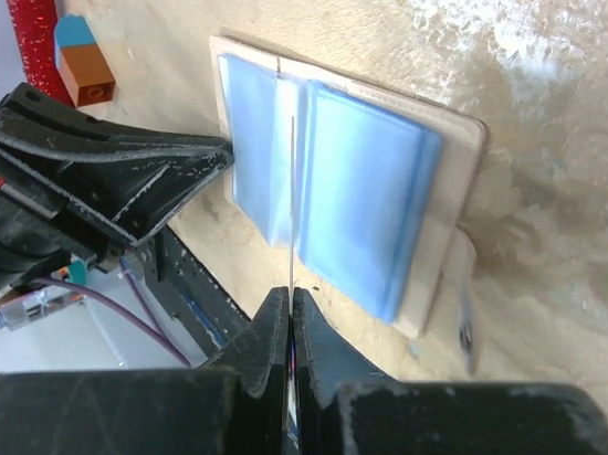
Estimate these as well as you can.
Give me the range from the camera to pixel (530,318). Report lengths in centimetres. 15.6 centimetres
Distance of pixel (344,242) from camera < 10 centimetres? nope
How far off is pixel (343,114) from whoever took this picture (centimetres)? 18.2 centimetres
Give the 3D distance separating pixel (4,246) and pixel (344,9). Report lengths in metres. 0.229 metres
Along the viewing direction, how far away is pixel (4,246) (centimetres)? 25.1 centimetres
